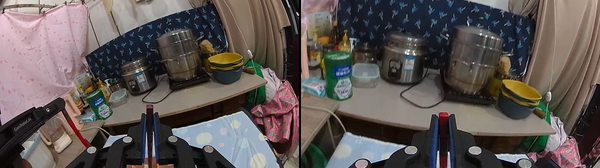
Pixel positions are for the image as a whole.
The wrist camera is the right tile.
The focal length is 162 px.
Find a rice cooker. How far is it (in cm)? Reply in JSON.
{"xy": [403, 61], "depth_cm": 78.6}
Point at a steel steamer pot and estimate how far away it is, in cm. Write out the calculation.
Pixel: (474, 58)
Edge pixels: (467, 94), (480, 28)
Size in the image = √((480 - 467)² + (94 - 28)²) = 67 px
True size ≈ 32.7 cm
Depth = focal length · true size / size in the image = 162 · 32.7 / 67 = 79.1 cm
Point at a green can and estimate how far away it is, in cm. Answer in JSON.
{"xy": [339, 75], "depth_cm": 53.0}
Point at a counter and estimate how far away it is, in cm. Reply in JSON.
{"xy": [469, 119], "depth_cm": 68.4}
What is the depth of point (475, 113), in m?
0.745
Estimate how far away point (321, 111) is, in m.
0.439
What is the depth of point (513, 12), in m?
1.092
